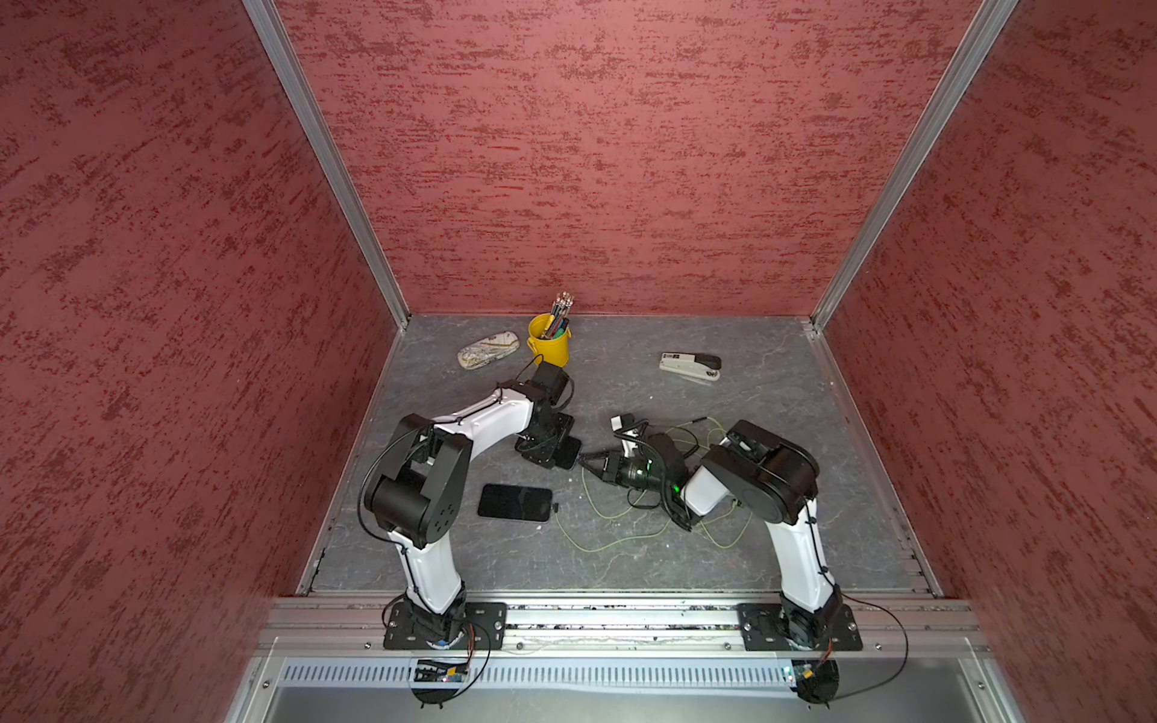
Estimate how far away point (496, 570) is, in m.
0.820
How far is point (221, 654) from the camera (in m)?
0.671
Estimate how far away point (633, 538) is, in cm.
85.5
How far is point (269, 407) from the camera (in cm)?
76.0
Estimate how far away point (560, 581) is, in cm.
80.8
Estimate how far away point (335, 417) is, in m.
0.964
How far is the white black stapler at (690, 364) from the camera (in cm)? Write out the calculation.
Actual size ≈ 14.8 cm
Edge pixels: (660, 360), (720, 369)
Size in the image = √((720 − 660)² + (369 − 360)²) = 61 px
Focal length ≈ 440 px
Depth = focal length × actual size ÷ size in the image = 440 × 14.8 ÷ 61 = 106.8 cm
